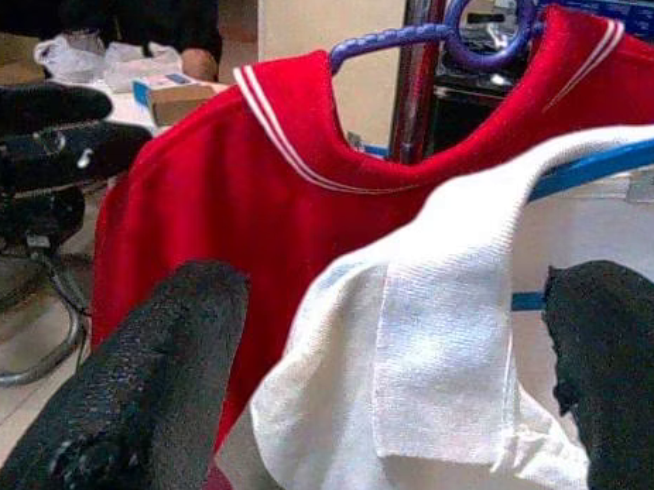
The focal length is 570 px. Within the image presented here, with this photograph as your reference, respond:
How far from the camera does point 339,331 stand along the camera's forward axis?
0.195 metres

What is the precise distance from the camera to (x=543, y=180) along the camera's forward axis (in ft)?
0.588

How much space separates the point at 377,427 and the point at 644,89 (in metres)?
0.213

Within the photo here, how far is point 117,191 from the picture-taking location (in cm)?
28.5

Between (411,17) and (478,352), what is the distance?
7.89 inches

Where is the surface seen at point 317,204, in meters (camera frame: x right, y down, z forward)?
(-0.005, -0.020, 0.276)

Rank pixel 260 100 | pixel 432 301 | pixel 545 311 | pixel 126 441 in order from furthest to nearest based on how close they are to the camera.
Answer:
pixel 260 100 → pixel 432 301 → pixel 545 311 → pixel 126 441

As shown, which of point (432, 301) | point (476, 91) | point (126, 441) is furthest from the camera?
point (476, 91)

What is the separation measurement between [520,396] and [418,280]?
0.049 m

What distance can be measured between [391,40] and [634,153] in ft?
0.443

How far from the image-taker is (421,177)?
0.831 ft

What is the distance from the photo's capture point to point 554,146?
18.0 centimetres

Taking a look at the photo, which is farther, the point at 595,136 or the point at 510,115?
the point at 510,115

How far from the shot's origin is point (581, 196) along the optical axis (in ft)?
0.627

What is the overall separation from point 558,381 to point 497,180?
91 mm

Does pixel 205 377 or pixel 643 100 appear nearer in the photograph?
pixel 205 377

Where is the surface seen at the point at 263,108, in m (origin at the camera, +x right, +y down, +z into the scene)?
(-0.028, -0.061, 0.253)

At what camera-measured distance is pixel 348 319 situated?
0.633 ft

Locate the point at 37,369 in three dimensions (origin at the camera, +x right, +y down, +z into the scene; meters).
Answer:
(-0.581, 0.249, 1.182)

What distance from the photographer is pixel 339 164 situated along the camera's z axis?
0.249m

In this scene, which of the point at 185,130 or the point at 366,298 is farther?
the point at 185,130

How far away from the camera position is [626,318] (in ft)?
0.255
